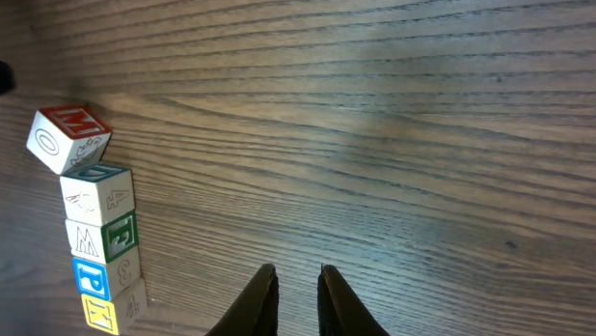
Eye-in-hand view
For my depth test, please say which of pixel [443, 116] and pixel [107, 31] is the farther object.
Probably pixel [107, 31].
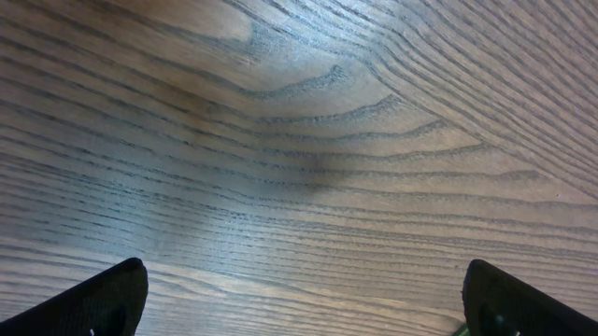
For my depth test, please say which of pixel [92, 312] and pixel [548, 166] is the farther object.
Probably pixel [548, 166].
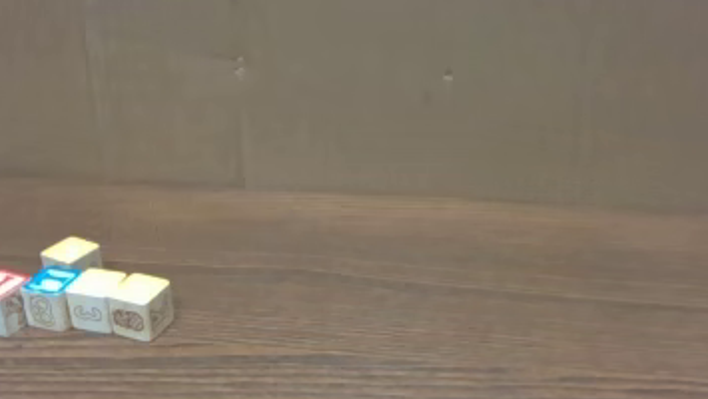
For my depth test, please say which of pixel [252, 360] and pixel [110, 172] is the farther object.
Probably pixel [110, 172].
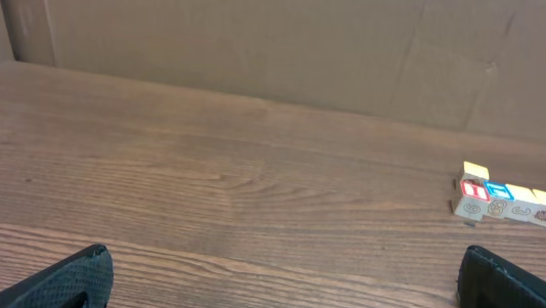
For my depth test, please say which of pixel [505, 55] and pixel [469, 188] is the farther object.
Probably pixel [505, 55].
